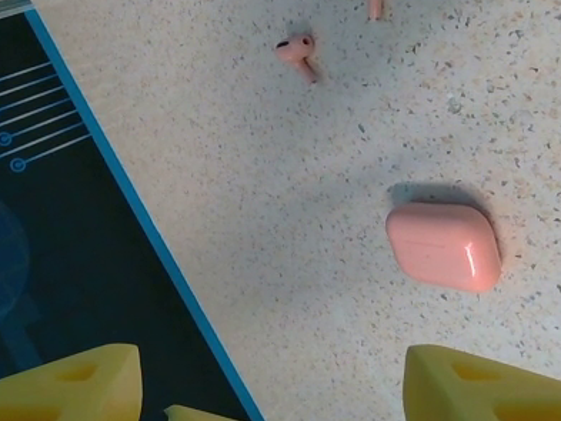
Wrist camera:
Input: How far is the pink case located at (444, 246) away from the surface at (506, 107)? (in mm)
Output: About 72 mm
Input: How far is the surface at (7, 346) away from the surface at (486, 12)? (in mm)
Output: About 606 mm
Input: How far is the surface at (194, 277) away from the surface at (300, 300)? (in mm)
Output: About 199 mm
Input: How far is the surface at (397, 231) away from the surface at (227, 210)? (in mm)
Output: About 219 mm
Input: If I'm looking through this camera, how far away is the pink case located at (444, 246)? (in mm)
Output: About 271 mm
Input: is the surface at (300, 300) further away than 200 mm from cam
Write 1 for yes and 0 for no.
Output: 1
